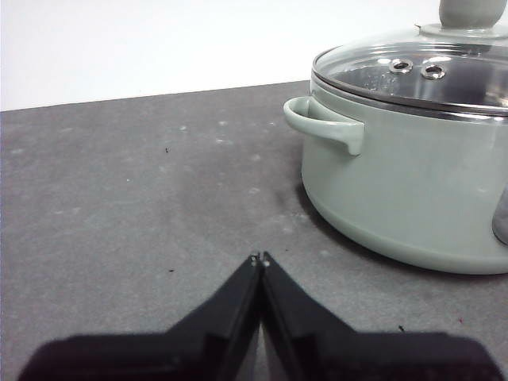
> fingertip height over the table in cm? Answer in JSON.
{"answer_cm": 11.6}
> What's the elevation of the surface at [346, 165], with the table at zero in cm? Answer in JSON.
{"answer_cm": 8.3}
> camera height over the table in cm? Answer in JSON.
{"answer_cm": 20.8}
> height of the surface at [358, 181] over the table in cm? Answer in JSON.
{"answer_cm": 7.4}
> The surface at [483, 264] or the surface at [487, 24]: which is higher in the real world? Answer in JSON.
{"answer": "surface at [487, 24]"}
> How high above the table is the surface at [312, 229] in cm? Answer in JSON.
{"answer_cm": 0.0}
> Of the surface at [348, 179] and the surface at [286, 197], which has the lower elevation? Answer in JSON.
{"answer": "surface at [286, 197]"}
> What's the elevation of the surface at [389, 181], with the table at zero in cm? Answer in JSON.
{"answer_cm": 8.2}
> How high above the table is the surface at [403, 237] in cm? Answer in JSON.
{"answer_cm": 4.2}
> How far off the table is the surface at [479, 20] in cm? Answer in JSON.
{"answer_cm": 17.3}
